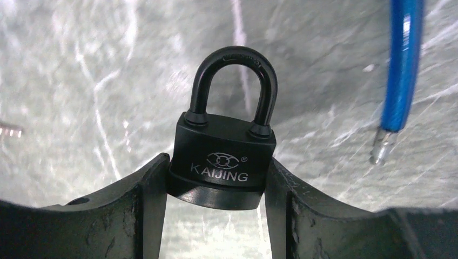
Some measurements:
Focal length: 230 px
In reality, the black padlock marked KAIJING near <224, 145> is 5.2 centimeters wide.
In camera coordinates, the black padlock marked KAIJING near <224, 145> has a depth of 11.7 centimeters.
